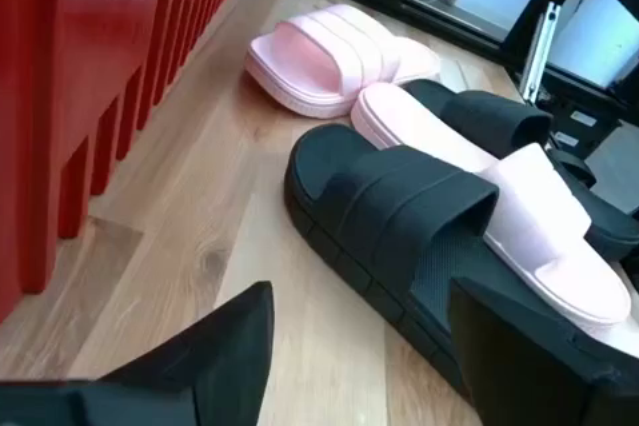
If you spun the picture half a turn, which of the pink slide at (330,52) or the black slide at (390,208) would sit higher in the frame?
Answer:
The black slide.
If a lamp at the camera lit two equally pale objects, which would get more light, the black slide at (390,208) or the pink slide at (330,52)?
Answer:
The black slide.
